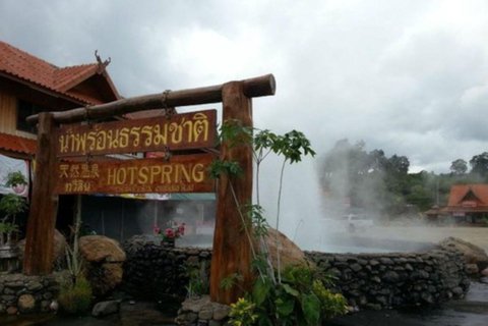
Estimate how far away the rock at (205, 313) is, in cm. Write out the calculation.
Edges: (198, 313), (213, 313)
Physical size ≈ 18.9 cm
Size in pixels = 213 - 198 = 15 px
Focal length ≈ 420 px
Distance = focal length · physical size / size in pixels = 420 · 18.9 / 15 = 529.2 cm
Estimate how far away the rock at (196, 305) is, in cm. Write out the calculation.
Edges: (181, 305), (210, 302)
Physical size ≈ 38.7 cm
Size in pixels = √((210 - 181)² + (305 - 302)²) = 29 px
Distance = focal length · physical size / size in pixels = 420 · 38.7 / 29 = 560.5 cm
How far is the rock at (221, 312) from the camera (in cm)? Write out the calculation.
Edges: (213, 312), (229, 312)
Physical size ≈ 19.8 cm
Size in pixels = 229 - 213 = 16 px
Distance = focal length · physical size / size in pixels = 420 · 19.8 / 16 = 519.8 cm
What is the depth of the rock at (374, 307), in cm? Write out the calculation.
Edges: (365, 306), (381, 307)
Physical size ≈ 30.1 cm
Size in pixels = √((381 - 365)² + (307 - 306)²) = 16 px
Distance = focal length · physical size / size in pixels = 420 · 30.1 / 16 = 790.1 cm
